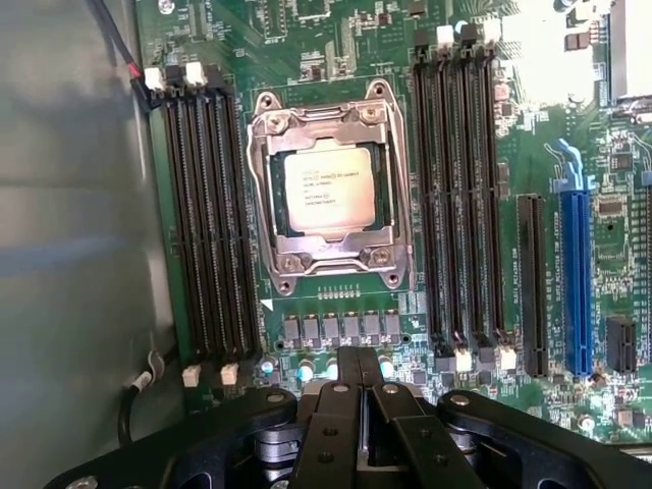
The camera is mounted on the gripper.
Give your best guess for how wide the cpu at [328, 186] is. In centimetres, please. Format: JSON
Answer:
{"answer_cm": 4.4}
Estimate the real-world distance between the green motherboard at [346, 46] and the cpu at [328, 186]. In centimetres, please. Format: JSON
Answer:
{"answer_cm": 6.9}
